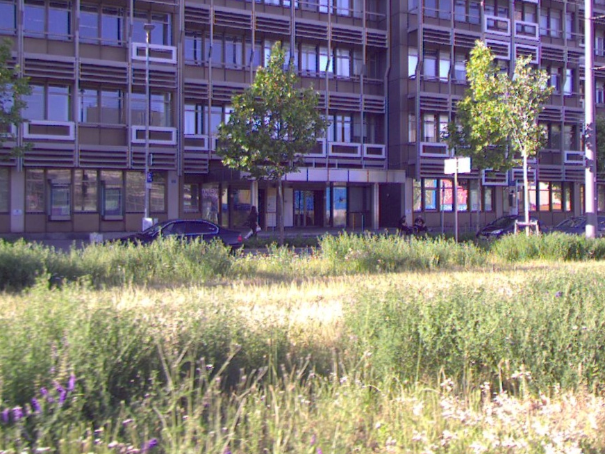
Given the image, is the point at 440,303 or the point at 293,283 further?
the point at 293,283

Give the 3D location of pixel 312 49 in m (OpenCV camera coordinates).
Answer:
(0.62, -10.76, 42.58)

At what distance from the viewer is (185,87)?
128ft

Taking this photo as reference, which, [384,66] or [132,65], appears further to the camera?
[384,66]

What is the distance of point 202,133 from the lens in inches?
1507

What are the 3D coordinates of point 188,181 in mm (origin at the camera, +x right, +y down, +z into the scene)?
(-6616, -2533, 40019)

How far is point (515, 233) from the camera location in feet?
60.2

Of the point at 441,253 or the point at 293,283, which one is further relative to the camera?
the point at 441,253

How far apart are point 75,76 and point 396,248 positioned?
77.6 feet

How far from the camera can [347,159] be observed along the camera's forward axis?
4372cm

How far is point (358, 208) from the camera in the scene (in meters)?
44.8

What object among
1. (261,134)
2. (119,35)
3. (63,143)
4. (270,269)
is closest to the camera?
(270,269)

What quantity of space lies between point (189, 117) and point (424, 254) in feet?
86.8

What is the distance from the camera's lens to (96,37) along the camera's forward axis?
3415 centimetres

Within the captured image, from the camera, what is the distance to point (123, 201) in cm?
3524

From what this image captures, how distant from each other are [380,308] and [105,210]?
3017 centimetres

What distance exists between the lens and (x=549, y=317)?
5.68 meters

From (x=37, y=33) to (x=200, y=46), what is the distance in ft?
30.7

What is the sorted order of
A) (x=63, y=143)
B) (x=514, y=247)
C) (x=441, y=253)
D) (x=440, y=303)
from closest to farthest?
(x=440, y=303) → (x=441, y=253) → (x=514, y=247) → (x=63, y=143)

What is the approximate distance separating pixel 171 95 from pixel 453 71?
65.7 feet

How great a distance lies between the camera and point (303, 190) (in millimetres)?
43467

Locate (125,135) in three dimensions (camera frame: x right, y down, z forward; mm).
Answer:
(-8747, -4351, 33952)

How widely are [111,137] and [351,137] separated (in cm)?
1507
